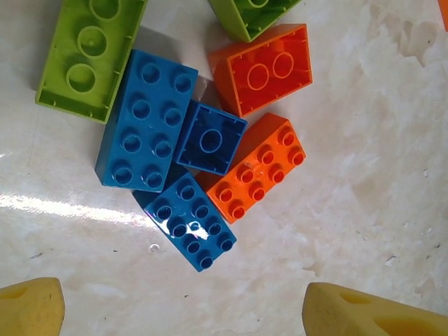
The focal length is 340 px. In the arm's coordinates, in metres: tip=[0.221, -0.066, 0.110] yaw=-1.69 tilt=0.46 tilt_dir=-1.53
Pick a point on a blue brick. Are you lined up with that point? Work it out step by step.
Blue brick: pixel (142, 129)
Going straight down, the gripper lands at: (111, 189)
Gap right in the picture ≈ 0.017 m
Gap up in the picture ≈ 0.027 m
Picture right, in the arm's axes = (cos(yaw), sin(yaw)) = (cos(-1.69), sin(-1.69)) = (-0.119, -0.993)
Picture up, in the arm's axes = (-sin(yaw), cos(yaw)) = (0.993, -0.119)
Move = gap right × picture right + gap up × picture up = 0.017 × (-0.119, -0.993) + 0.027 × (0.993, -0.119) = (0.025, -0.020) m
Target = tip + move = (0.221, -0.066) + (0.025, -0.020) = (0.246, -0.086) m
Distance to move = √(0.025² + (-0.020)²) = 0.032 m
Lined up (within 0.02 m)? 0.032 ≥ 0.02, so no
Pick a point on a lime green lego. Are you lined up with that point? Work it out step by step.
Lime green lego: pixel (105, 2)
Going straight down, the gripper lands at: (111, 189)
Gap right in the picture ≈ 0.005 m
Gap up in the picture ≈ 0.081 m
Picture right, in the arm's axes = (cos(yaw), sin(yaw)) = (cos(-1.69), sin(-1.69)) = (-0.119, -0.993)
Picture up, in the arm's axes = (-sin(yaw), cos(yaw)) = (0.993, -0.119)
Move = gap right × picture right + gap up × picture up = 0.005 × (-0.119, -0.993) + 0.081 × (0.993, -0.119) = (0.080, -0.015) m
Target = tip + move = (0.221, -0.066) + (0.080, -0.015) = (0.301, -0.081) m
Distance to move = √(0.080² + (-0.015)²) = 0.081 m
Lined up (within 0.02 m)? 0.081 ≥ 0.02, so no
